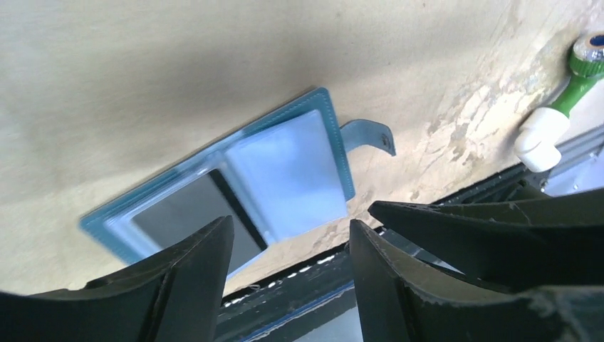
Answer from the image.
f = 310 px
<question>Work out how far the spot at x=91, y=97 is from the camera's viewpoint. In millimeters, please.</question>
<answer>Looks like 136mm.</answer>
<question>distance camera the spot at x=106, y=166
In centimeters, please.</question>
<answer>Estimated at 15.4cm.</answer>
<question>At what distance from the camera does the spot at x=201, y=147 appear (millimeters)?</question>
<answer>Close to 176mm.</answer>
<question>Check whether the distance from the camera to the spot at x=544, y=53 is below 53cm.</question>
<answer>yes</answer>
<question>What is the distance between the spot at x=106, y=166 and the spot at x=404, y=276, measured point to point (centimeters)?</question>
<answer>Roughly 15.1cm.</answer>
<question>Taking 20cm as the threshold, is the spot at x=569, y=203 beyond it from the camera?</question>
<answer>no</answer>
